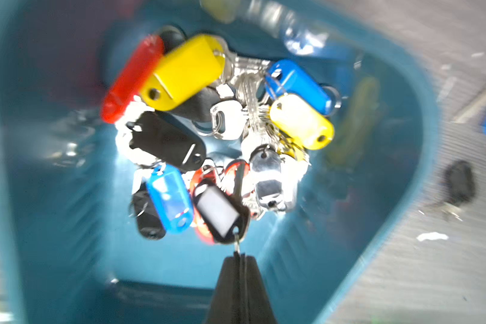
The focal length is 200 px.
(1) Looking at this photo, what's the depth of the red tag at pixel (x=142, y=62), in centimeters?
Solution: 10 centimeters
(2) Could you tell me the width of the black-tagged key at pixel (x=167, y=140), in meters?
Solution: 0.02 meters
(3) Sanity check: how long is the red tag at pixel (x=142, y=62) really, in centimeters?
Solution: 5 centimeters
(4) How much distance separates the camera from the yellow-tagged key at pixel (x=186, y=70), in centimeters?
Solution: 10 centimeters
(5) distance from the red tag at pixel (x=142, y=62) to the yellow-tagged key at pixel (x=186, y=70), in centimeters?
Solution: 2 centimeters
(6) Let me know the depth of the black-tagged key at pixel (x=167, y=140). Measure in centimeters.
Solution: 11 centimeters
